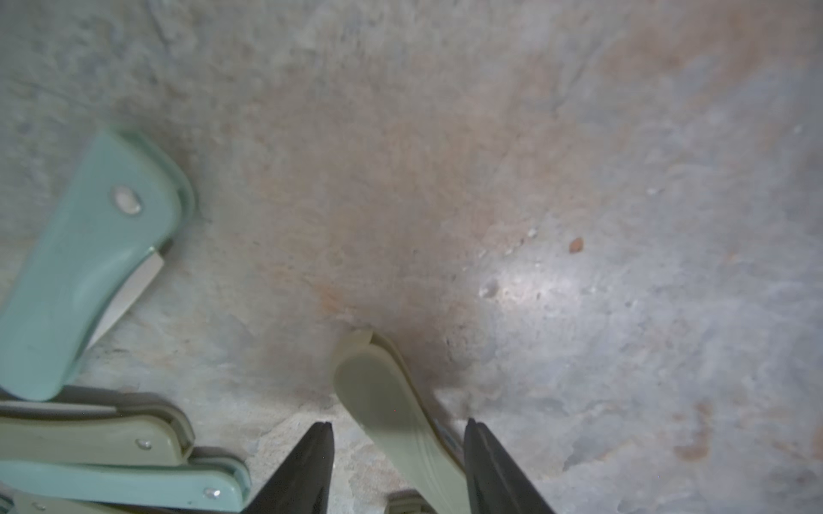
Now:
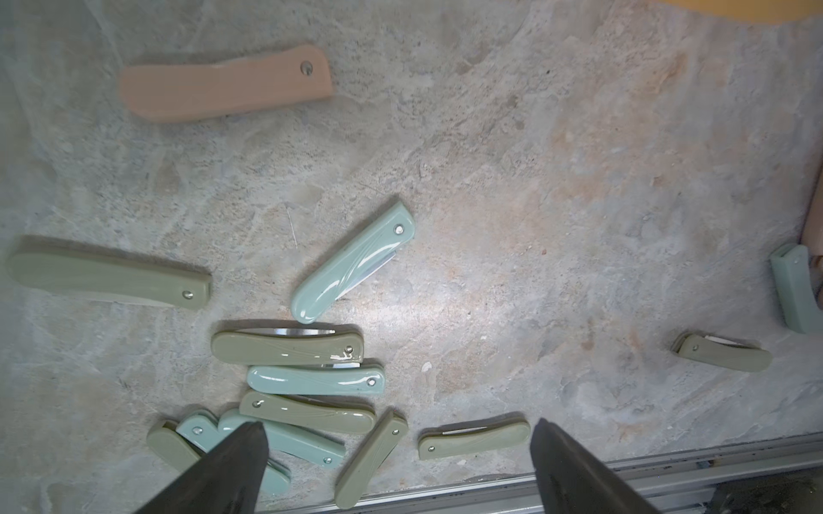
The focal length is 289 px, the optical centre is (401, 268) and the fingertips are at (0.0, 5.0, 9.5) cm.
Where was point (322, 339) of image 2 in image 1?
[93, 425]
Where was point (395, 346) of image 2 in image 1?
[254, 432]
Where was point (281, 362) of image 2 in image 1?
[36, 457]
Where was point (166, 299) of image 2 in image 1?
out of view
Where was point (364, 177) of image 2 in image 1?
[18, 61]
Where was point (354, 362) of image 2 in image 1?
[170, 460]
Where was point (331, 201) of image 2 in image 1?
out of view
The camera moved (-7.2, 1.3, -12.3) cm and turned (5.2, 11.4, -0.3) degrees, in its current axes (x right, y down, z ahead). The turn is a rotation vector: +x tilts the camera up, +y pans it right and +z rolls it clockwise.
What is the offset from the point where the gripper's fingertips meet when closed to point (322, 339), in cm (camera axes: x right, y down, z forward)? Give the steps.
Same point in image 1: (93, 425)
Lens distortion: small
With the camera's turn undone = (93, 425) rotated by (-5.2, -11.4, 0.3) degrees = (-99, 516)
Shift in x = -99 - 322 = -421 px
Pixels from centre = -99 - 401 = -500 px
Depth = (focal length * move right - pixels from centre * move ahead) / shift = (289 * (-7.2) - (-500) * (-12.3)) / (-421) = (-2080.8 - 6150) / (-421) = -8230.8 / (-421) = 19.6 cm
Right of the camera ≈ -5.3 cm
Down from the camera ≈ 4.5 cm
From the fingertips = (right, down, depth) - fingertips = (-5.3, 4.5, 19.6) - (0.0, 5.0, 9.5) = (-5.3, -0.5, 10.1) cm
If I closed now, would that point be between the fingertips? no
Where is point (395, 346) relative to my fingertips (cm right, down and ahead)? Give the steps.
Same point in image 1: (254, 432)
Lens distortion: small
With the camera's turn undone = (254, 432) rotated by (-5.2, -11.4, 0.3) degrees = (158, 495)
Shift in x = 158 - 395 = -237 px
Pixels from centre = 158 - 401 = -243 px
Depth = (focal length * move right - pixels from centre * move ahead) / shift = (289 * (-7.2) - (-243) * (-12.3)) / (-237) = (-2080.8 - 2988.9) / (-237) = -5069.7 / (-237) = 21.4 cm
Right of the camera ≈ -0.4 cm
Down from the camera ≈ 5.4 cm
From the fingertips = (right, down, depth) - fingertips = (-0.4, 5.4, 21.4) - (0.0, 5.0, 9.5) = (-0.4, 0.4, 11.9) cm
If I closed now, would that point be between the fingertips? no
